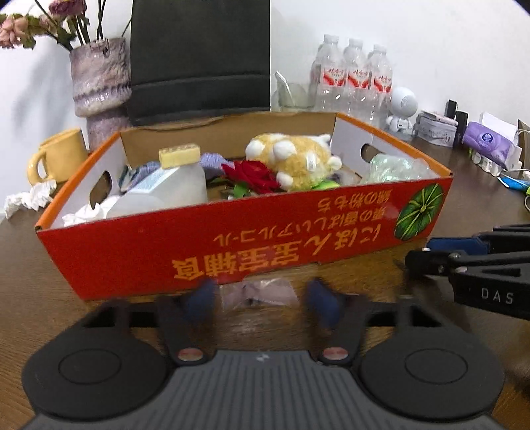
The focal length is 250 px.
The real-world length of the red flower at <254, 173> comes to approximately 0.05 metres.
From the viewpoint of this photo, the yellow mug is 0.31 metres away.
The camera is separated from the red flower at <254, 173> by 0.21 metres.
The cardboard box sits 0.13 metres from the camera.
A straight line from the yellow mug at <61, 152> to the red flower at <254, 173> would be 0.36 metres long.
